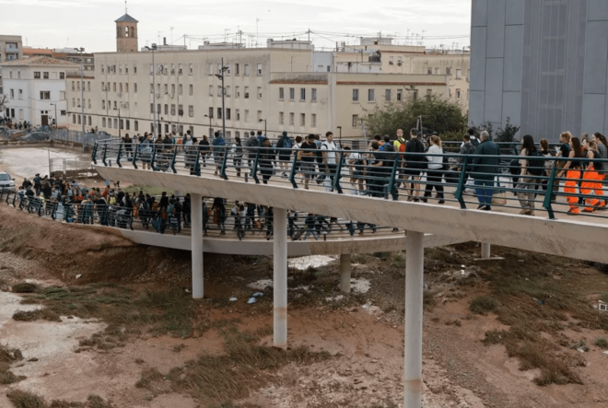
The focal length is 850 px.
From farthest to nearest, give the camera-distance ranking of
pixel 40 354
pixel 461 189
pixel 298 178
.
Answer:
1. pixel 40 354
2. pixel 298 178
3. pixel 461 189

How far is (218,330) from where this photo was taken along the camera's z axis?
25484mm

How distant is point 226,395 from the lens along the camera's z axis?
21.1 meters

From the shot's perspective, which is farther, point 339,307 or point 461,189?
point 339,307

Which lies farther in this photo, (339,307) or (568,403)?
(339,307)

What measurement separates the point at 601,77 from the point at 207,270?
16.3 m

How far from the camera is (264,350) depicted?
2375 centimetres

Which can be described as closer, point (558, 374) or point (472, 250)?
point (558, 374)

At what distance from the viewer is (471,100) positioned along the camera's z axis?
36.6 metres

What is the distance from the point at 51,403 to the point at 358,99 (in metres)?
43.4

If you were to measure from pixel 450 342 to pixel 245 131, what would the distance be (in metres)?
43.9

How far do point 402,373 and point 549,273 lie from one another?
41.1 ft

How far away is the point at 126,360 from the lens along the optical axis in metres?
23.4

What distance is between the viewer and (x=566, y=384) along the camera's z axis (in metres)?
22.1

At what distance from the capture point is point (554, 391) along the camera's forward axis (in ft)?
71.3

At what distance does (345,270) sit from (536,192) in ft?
51.8

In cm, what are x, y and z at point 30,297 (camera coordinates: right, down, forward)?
(-925, 315, 2872)

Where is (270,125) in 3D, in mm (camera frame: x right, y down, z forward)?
(-2558, -5958, 64500)

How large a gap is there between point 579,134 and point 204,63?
141 feet

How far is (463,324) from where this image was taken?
26406 mm

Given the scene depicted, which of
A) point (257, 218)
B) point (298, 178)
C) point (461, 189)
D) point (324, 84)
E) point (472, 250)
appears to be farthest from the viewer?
point (324, 84)

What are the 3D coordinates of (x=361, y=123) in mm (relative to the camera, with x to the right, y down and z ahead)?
(4116, -5729, 60594)

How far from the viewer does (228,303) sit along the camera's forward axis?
27828 millimetres
